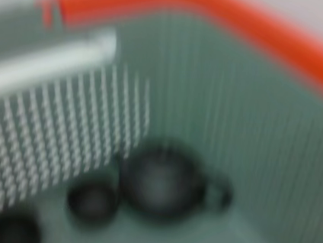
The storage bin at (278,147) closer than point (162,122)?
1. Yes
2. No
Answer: 1
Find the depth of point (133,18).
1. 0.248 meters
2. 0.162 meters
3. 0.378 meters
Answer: 3
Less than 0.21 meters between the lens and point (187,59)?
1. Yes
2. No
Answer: 2
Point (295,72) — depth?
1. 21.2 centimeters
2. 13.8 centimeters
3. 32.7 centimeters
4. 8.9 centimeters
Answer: 3
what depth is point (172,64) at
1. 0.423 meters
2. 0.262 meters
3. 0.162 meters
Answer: 1
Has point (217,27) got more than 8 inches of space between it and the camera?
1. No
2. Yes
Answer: 2
